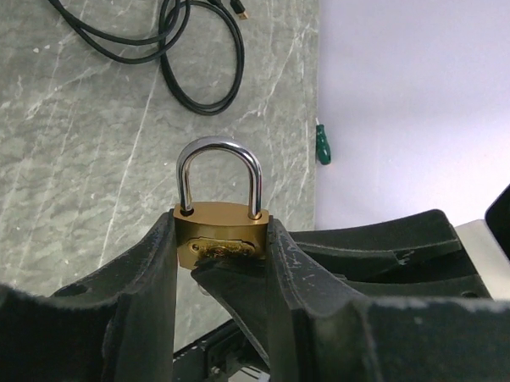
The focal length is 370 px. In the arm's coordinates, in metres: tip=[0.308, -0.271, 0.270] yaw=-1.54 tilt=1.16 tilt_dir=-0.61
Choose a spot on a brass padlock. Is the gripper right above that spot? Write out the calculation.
Brass padlock: at (219, 227)
Where the gripper would land: (227, 223)
Offset right in the image ≈ -0.013 m
Offset up in the image ≈ 0.001 m
Image right, in the arm's axes = (cos(yaw), sin(yaw)) = (cos(-1.54), sin(-1.54)) = (0.031, -1.000)
Image up, in the arm's axes = (-sin(yaw), cos(yaw)) = (1.000, 0.031)
Move = offset right * image right + offset up * image up = -0.013 * (0.031, -1.000) + 0.001 * (1.000, 0.031) = (0.001, 0.013) m
New position = tip + move = (0.308, -0.271) + (0.001, 0.013) = (0.309, -0.258) m
Distance to move = sqrt(0.001^2 + 0.013^2) = 0.013 m
Lined up (within 0.02 m)? 0.013 < 0.02, so yes
